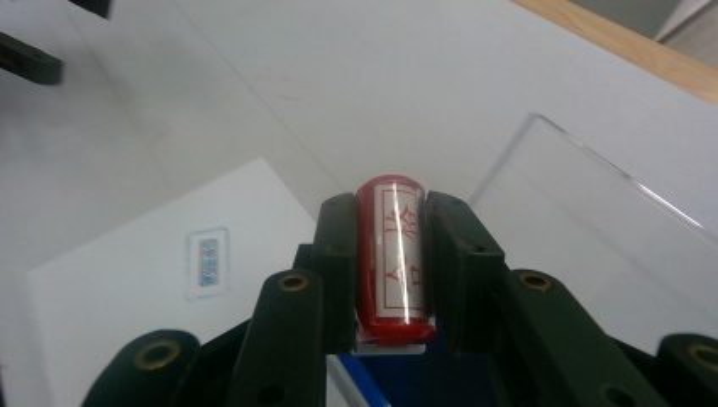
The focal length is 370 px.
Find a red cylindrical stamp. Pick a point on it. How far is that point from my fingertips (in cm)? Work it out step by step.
Where the fingertips would meet: at (387, 224), depth ≈ 11.2 cm
Red cylindrical stamp: at (392, 304), depth ≈ 8.4 cm
Ahead = object depth - fingertip depth = 8.4 - 11.2 = -2.8 cm
Right of the fingertips ≈ -0.1 cm
Down from the fingertips ≈ 1.7 cm
Straight-line distance = √(ahead² + right² + down²) = √((-2.8)² + (-0.1)² + 1.7²) = 3.3 cm
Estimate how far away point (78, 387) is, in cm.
17.3
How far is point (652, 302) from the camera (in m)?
0.205
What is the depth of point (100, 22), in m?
0.352
